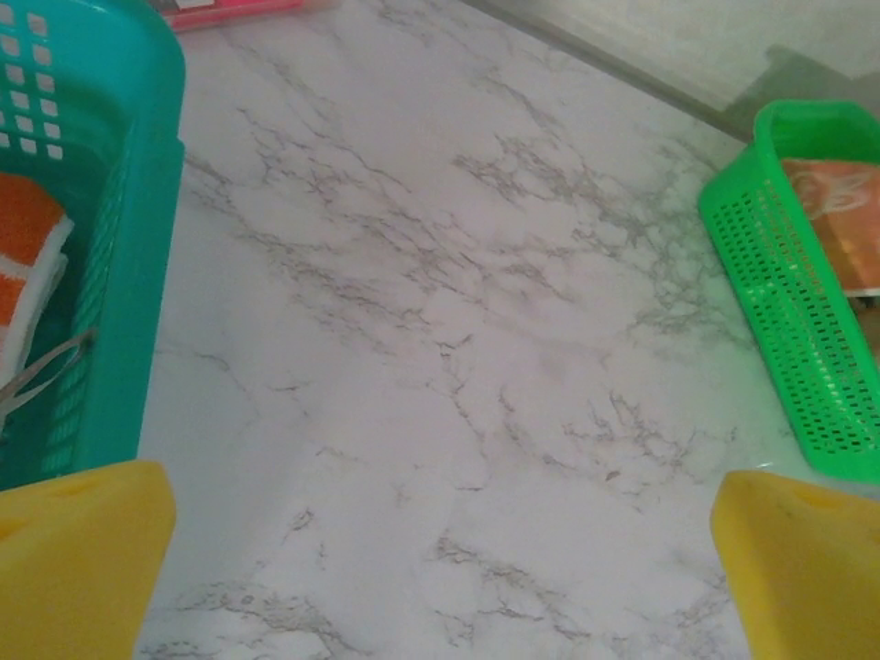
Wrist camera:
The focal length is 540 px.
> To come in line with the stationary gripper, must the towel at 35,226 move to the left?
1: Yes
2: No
2
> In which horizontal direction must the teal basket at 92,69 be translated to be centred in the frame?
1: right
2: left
1
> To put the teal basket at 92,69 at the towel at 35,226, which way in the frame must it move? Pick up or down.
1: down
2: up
1
